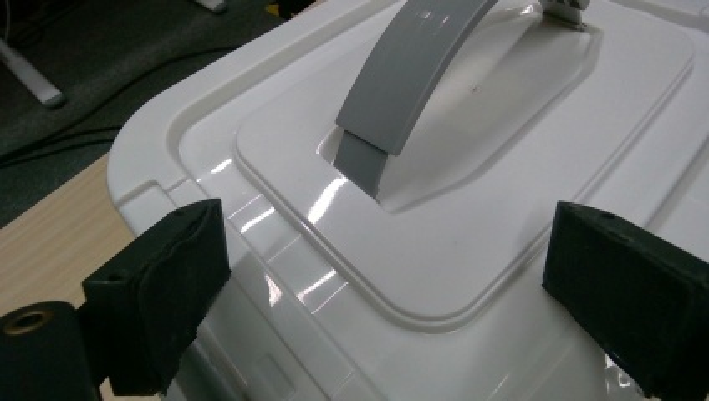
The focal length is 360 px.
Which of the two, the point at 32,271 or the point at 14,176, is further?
the point at 14,176

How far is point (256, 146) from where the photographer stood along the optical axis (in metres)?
0.17

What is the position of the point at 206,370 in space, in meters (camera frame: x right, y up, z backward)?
(-0.037, -0.042, -0.090)

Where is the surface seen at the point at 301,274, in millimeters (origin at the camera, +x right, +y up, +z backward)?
(-17, -24, -118)

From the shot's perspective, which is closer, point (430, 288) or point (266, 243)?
point (430, 288)

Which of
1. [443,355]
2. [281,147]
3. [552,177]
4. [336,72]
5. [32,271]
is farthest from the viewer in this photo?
[32,271]

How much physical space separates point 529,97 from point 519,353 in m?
0.13

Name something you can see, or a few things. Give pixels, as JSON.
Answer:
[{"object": "grey handle", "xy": [410, 76]}]

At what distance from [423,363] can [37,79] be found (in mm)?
1771

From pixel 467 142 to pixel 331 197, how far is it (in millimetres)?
68

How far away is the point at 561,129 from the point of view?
0.17 meters

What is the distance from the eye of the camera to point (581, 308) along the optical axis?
0.09 m

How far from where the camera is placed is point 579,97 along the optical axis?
0.18m

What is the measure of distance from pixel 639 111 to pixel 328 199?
154 millimetres

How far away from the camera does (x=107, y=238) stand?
0.26m

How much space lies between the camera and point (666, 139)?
0.16 m

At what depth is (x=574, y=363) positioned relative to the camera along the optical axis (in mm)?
89

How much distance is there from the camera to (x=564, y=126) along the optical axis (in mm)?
168
